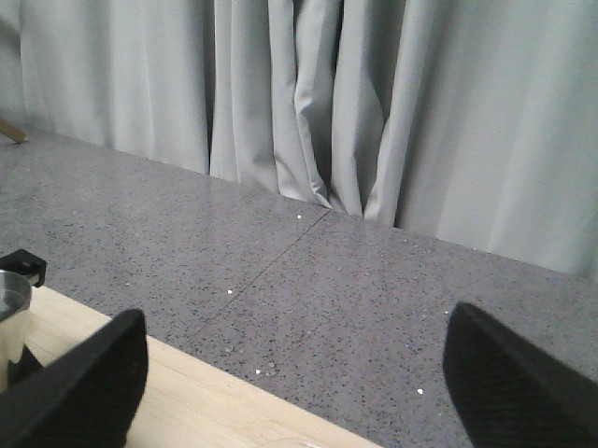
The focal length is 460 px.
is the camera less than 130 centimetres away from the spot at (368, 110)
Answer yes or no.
yes
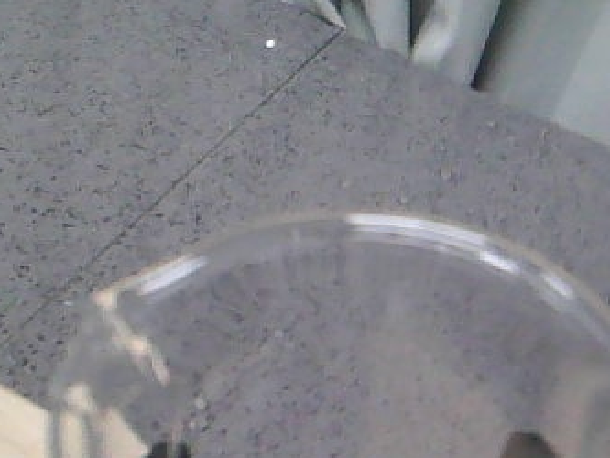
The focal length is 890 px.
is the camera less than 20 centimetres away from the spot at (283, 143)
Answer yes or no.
no
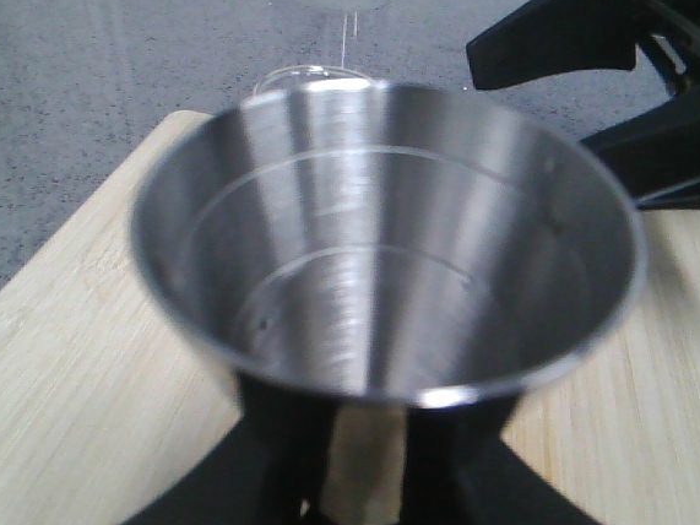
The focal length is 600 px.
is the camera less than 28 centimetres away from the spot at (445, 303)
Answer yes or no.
yes
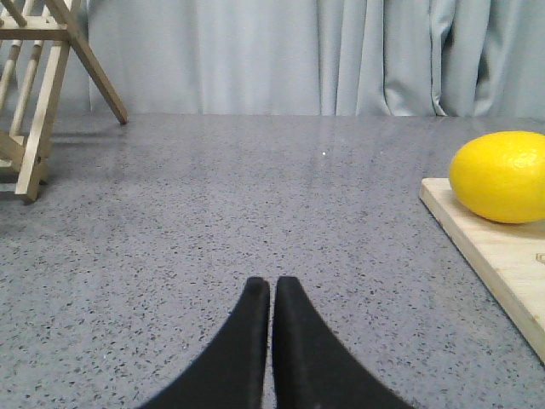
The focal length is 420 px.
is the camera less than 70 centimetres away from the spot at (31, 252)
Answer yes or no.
yes
